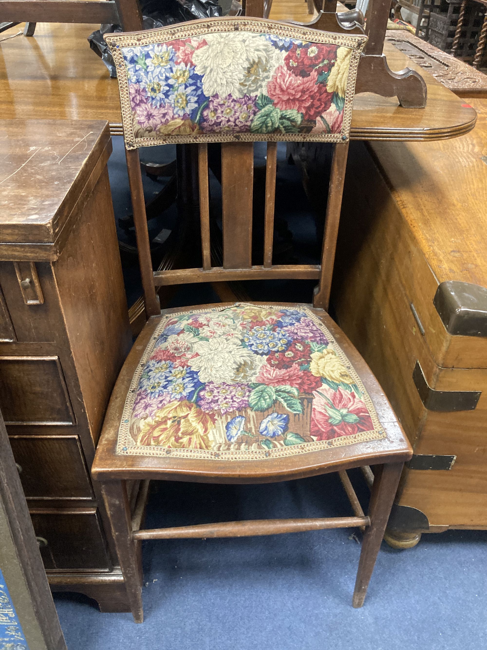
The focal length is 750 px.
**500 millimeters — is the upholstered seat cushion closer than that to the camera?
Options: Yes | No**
No

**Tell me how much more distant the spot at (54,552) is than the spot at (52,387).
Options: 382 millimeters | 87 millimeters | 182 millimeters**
182 millimeters

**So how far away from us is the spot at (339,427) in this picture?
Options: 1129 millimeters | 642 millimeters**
1129 millimeters

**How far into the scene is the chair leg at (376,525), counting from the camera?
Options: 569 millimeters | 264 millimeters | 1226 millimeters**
1226 millimeters

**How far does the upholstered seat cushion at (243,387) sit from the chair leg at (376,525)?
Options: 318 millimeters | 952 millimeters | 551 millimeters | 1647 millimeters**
318 millimeters

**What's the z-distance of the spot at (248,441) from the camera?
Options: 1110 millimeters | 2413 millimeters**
1110 millimeters

